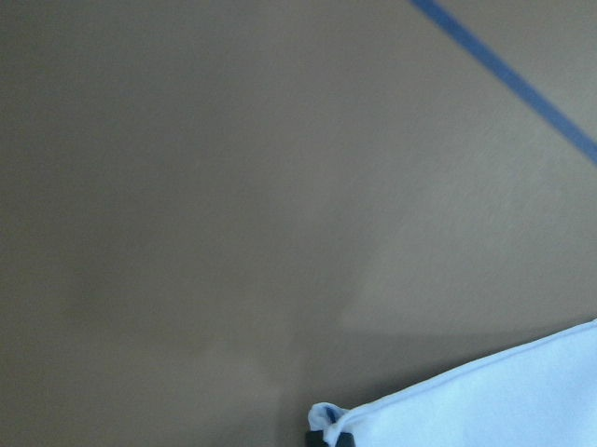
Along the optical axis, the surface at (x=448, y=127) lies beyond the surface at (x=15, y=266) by 0.048m.
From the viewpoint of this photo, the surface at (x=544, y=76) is 0.257m away.
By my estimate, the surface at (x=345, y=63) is 0.236m from the camera.
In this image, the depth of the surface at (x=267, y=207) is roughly 0.214m.
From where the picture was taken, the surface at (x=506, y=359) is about 0.216m away.
